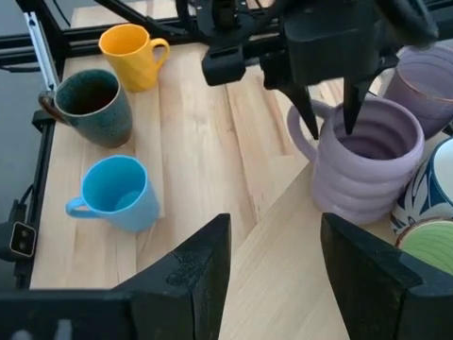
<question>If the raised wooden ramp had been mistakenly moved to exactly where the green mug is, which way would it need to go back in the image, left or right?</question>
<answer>left</answer>
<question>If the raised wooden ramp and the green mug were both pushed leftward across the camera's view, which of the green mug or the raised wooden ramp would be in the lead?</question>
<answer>the raised wooden ramp</answer>
